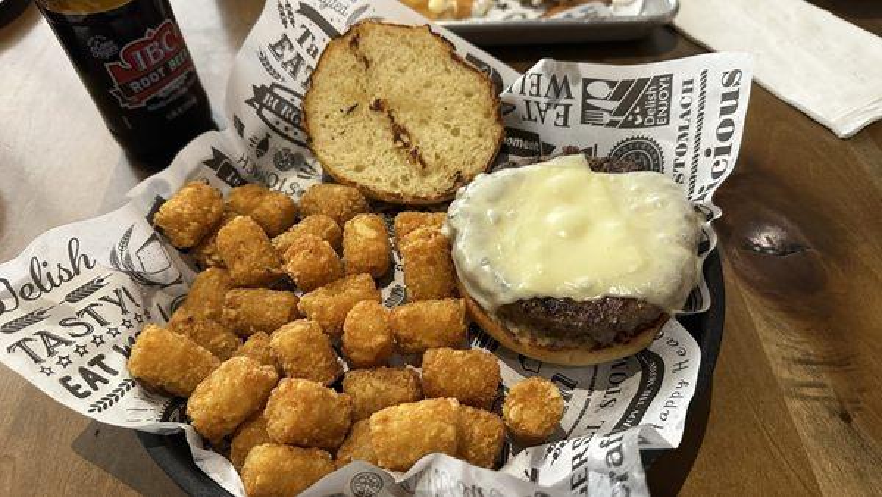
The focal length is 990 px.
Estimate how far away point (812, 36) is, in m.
0.58
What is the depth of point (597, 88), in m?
0.49
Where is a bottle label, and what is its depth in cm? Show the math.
Pixel: (150, 66)
Endpoints: (116, 97), (181, 36)
Size in pixels = √((181 − 116)² + (97 − 36)²) = 89 px
Actual size ≈ 4.3 cm
Distance = focal length × actual size ÷ size in pixels = 990 × 4.3 ÷ 89 = 47.8 cm
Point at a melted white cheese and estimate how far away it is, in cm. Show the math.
Pixel: (574, 236)
Endpoints: (447, 230), (697, 241)
Size in pixels = √((697 − 447)² + (241 − 230)²) = 250 px
Actual size ≈ 10.8 cm
Distance = focal length × actual size ÷ size in pixels = 990 × 10.8 ÷ 250 = 42.8 cm
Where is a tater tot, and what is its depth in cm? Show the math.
Pixel: (415, 431)
Endpoints: (374, 446), (457, 416)
Size in pixels = √((457 − 374)² + (446 − 416)²) = 88 px
Actual size ≈ 3.5 cm
Distance = focal length × actual size ÷ size in pixels = 990 × 3.5 ÷ 88 = 39.4 cm
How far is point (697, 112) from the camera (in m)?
0.47
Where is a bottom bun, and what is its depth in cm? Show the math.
Pixel: (560, 352)
Endpoints: (472, 319), (646, 347)
Size in pixels = √((646 − 472)² + (347 − 319)²) = 176 px
Actual size ≈ 7.5 cm
Distance = focal length × actual size ÷ size in pixels = 990 × 7.5 ÷ 176 = 42.2 cm
